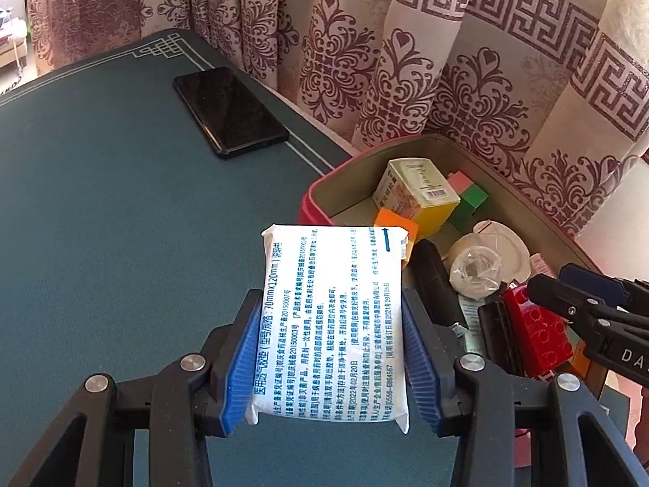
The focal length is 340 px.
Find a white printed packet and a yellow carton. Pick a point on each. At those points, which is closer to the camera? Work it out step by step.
White printed packet: at (329, 358), depth: about 9.8 cm
Yellow carton: at (411, 188), depth: about 25.1 cm
Comparison: 9.8 < 25.1
Closer to the camera: white printed packet
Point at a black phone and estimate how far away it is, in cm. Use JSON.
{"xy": [235, 121], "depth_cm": 32.6}
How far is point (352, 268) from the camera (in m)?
0.119
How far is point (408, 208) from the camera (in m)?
0.252
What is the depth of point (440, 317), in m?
0.201
